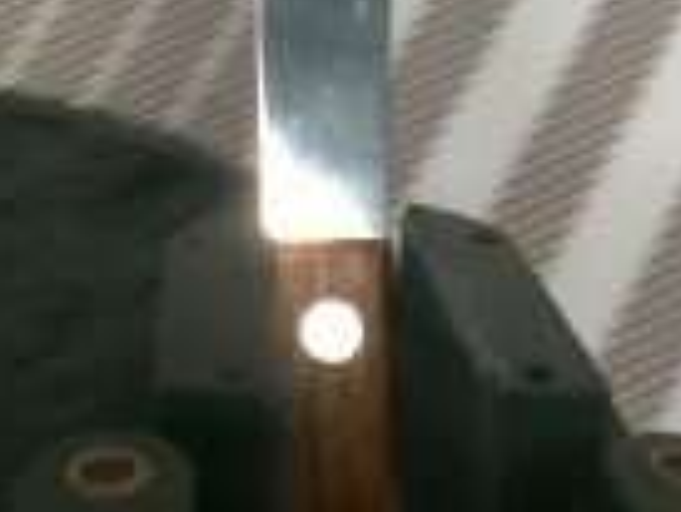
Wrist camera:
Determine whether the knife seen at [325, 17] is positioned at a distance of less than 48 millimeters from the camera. No.
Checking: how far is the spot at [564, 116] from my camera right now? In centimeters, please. 16.1 centimeters.
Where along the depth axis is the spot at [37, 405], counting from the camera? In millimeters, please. 134 millimeters.
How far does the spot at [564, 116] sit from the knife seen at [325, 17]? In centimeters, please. 7.2 centimeters.
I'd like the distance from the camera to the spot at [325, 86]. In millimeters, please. 97 millimeters.
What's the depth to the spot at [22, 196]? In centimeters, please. 13.2 centimeters.
